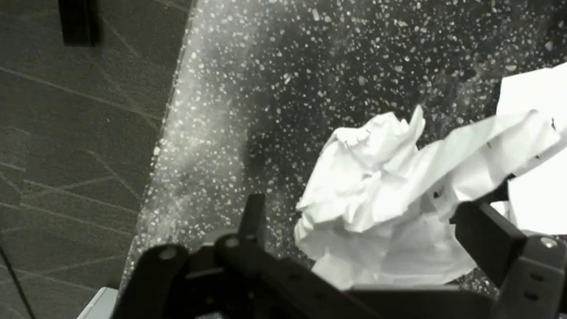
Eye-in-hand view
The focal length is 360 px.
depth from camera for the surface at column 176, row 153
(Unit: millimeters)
approx. 193 mm
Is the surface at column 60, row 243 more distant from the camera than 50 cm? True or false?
true
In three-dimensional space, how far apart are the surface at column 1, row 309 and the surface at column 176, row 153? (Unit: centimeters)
approx. 144.6 cm
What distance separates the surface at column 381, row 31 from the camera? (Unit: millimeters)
approx. 177 mm
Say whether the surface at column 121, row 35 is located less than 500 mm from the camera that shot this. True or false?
false
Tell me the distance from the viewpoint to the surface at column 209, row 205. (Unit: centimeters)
approx. 20.1 cm
